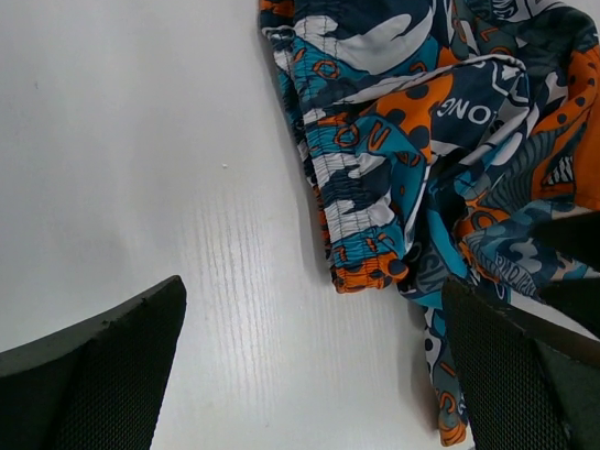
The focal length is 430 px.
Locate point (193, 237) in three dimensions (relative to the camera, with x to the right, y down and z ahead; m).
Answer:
(-0.062, 0.007, 0.251)

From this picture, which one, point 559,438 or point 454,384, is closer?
point 559,438

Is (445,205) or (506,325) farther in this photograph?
(445,205)

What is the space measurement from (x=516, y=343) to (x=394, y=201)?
0.597 feet

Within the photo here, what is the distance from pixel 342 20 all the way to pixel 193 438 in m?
0.263

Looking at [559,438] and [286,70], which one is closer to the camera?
[559,438]

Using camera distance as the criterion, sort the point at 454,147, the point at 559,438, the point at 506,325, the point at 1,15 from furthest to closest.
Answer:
the point at 454,147 > the point at 1,15 > the point at 506,325 > the point at 559,438

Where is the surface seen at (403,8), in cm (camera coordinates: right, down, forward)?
(6.3, -13.3, 26.5)

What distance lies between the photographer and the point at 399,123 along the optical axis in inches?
9.70

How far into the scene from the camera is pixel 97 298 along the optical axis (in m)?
0.225

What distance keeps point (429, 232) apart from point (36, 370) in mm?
234

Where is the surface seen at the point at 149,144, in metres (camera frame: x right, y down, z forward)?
(-0.082, -0.043, 0.238)

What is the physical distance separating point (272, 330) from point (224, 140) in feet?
0.400

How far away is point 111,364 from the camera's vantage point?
0.100 metres

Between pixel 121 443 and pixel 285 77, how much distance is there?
8.90 inches

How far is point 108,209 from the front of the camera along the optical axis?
0.227m

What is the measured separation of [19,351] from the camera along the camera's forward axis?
8.8 centimetres

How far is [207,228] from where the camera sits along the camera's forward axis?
25.5cm

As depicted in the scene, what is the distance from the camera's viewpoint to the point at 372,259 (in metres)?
0.270

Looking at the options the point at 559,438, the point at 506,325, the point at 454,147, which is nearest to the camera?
the point at 559,438

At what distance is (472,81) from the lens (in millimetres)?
253

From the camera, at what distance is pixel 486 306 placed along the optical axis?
0.112 metres

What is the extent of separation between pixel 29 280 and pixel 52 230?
0.026 metres
